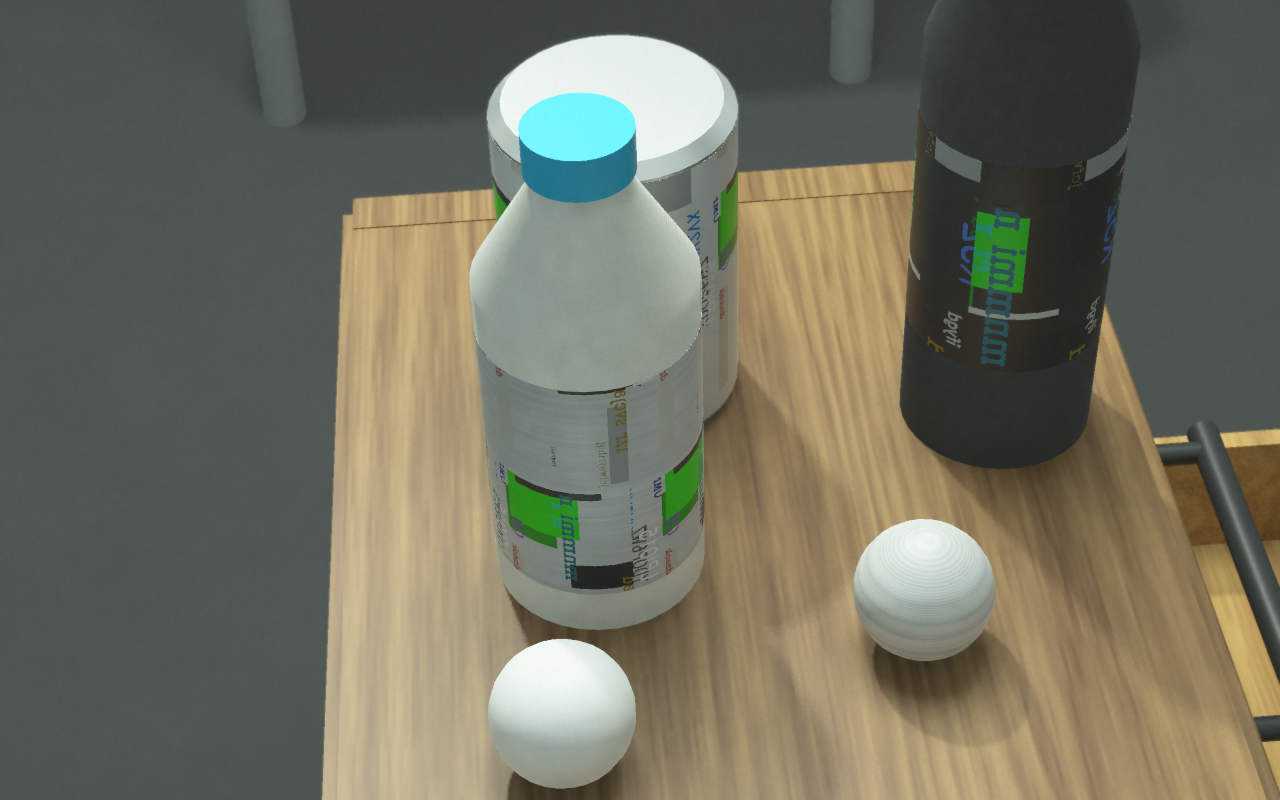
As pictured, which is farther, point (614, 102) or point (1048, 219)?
point (1048, 219)

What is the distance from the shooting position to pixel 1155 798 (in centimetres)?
60.6

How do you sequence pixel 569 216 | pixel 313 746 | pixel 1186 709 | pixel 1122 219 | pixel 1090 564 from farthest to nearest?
pixel 1122 219 > pixel 313 746 > pixel 1090 564 > pixel 1186 709 > pixel 569 216

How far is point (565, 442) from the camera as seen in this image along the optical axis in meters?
0.607

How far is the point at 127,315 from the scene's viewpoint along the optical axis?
1.355 m

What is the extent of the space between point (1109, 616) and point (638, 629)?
0.448 ft

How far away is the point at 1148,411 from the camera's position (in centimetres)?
126.8

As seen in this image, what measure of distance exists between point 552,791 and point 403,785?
41mm

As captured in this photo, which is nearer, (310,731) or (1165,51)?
(310,731)

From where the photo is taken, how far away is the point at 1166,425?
125.9 centimetres

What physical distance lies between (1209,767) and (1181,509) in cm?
30.0

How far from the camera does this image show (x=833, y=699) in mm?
634

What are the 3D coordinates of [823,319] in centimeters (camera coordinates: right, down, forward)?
(6.1, -2.7, 75.7)

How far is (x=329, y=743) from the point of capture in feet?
2.059

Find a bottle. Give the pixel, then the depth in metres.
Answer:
(590, 377), 0.591 metres

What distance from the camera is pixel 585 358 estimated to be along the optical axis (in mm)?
586

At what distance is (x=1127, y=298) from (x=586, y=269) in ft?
2.691

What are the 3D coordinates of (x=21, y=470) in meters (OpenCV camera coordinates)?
(-0.344, 0.039, 1.258)
